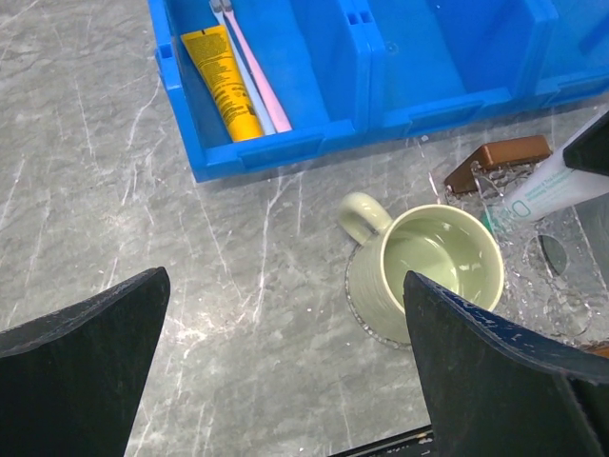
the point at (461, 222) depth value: 309 mm
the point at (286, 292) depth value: 363 mm
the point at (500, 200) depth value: 332 mm
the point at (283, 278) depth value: 366 mm
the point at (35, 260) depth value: 351 mm
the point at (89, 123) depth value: 390 mm
